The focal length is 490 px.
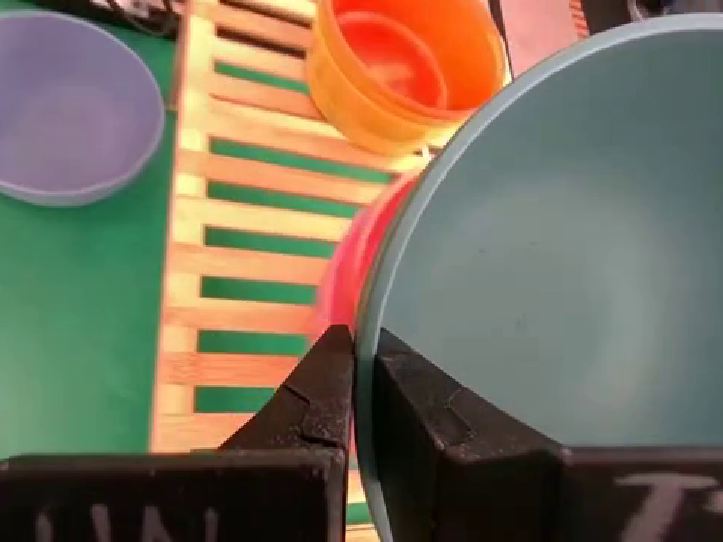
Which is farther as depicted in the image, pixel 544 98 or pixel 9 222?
pixel 9 222

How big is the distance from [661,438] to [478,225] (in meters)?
0.093

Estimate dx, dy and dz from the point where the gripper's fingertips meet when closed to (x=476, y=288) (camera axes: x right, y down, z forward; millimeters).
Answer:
(30, -14, 29)

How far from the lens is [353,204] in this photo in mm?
287

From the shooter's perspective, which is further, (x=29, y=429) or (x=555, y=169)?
(x=29, y=429)

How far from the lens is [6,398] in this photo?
31.0 cm

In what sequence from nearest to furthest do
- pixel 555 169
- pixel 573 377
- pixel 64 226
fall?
1. pixel 555 169
2. pixel 573 377
3. pixel 64 226

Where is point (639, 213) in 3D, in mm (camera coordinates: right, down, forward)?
(82, -17, 151)

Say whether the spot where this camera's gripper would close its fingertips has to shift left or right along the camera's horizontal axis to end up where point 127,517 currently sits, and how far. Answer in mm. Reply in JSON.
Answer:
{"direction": "left", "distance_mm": 18}

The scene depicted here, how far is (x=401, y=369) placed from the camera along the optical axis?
84mm

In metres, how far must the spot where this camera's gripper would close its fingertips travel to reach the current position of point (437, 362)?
0.034

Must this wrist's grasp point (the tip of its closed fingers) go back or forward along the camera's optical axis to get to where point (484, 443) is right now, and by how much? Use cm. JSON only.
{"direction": "back", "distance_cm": 4.8}

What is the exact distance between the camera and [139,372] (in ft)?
1.160

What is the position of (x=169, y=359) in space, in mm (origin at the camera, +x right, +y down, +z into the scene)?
(-85, 39, 209)

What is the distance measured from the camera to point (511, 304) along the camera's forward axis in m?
0.146

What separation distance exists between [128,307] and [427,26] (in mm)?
291

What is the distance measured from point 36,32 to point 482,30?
0.309 m

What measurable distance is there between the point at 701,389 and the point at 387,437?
0.126 meters

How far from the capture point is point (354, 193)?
0.286 m

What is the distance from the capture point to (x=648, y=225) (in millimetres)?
153

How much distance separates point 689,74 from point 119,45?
1.202ft

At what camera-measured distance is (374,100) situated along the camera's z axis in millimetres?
251

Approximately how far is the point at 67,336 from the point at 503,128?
1.123 feet

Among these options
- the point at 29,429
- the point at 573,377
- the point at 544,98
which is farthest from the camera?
the point at 29,429

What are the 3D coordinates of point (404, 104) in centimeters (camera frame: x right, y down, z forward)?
(2.1, -8.3, 24.6)

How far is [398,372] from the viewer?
82 millimetres
